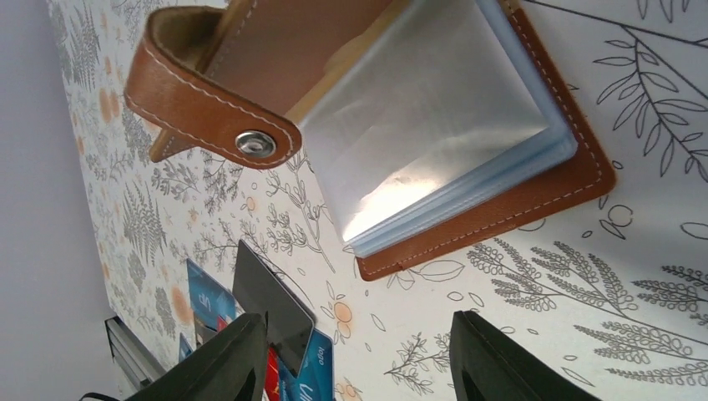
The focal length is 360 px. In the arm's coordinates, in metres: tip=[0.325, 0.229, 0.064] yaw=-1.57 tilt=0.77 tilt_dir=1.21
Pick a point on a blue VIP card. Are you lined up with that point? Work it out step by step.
Blue VIP card: pixel (318, 362)
Going straight down, the gripper lands at: (463, 271)
Offset right in the picture: about -0.088 m
Offset up in the picture: about -0.080 m
Picture right, in the arm's axes = (cos(yaw), sin(yaw)) = (cos(-1.57), sin(-1.57)) = (0.001, -1.000)
Picture up, in the arm's axes = (-sin(yaw), cos(yaw)) = (1.000, 0.001)
Move = offset right * picture right + offset up * picture up = -0.088 * (0.001, -1.000) + (-0.080) * (1.000, 0.001) = (-0.080, 0.088) m
Goal = tip + move = (0.325, 0.229) + (-0.080, 0.088) = (0.245, 0.317) m
Length of the move = sqrt((-0.080)^2 + 0.088^2) = 0.119 m
Lined up (within 0.02 m)? 0.119 >= 0.02, so no
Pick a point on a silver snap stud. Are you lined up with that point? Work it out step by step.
Silver snap stud: pixel (254, 141)
Going straight down, the gripper lands at: (463, 271)
Offset right in the picture: about -0.020 m
Offset up in the picture: about 0.051 m
Picture right, in the arm's axes = (cos(yaw), sin(yaw)) = (cos(-1.57), sin(-1.57)) = (0.001, -1.000)
Picture up, in the arm's axes = (-sin(yaw), cos(yaw)) = (1.000, 0.001)
Move = offset right * picture right + offset up * picture up = -0.020 * (0.001, -1.000) + 0.051 * (1.000, 0.001) = (0.051, 0.020) m
Goal = tip + move = (0.325, 0.229) + (0.051, 0.020) = (0.376, 0.249) m
Length of the move = sqrt(0.051^2 + 0.020^2) = 0.055 m
Lined up (within 0.02 m)? 0.055 >= 0.02, so no
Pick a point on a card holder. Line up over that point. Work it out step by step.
Card holder: pixel (240, 67)
Going straight down, the gripper lands at: (463, 271)
Offset right in the picture: about -0.045 m
Offset up in the picture: about 0.073 m
Picture right, in the arm's axes = (cos(yaw), sin(yaw)) = (cos(-1.57), sin(-1.57)) = (0.001, -1.000)
Picture up, in the arm's axes = (-sin(yaw), cos(yaw)) = (1.000, 0.001)
Move = offset right * picture right + offset up * picture up = -0.045 * (0.001, -1.000) + 0.073 * (1.000, 0.001) = (0.073, 0.045) m
Goal = tip + move = (0.325, 0.229) + (0.073, 0.045) = (0.398, 0.274) m
Length of the move = sqrt(0.073^2 + 0.045^2) = 0.086 m
Lined up before the move (within 0.02 m)? 0.086 >= 0.02, so no
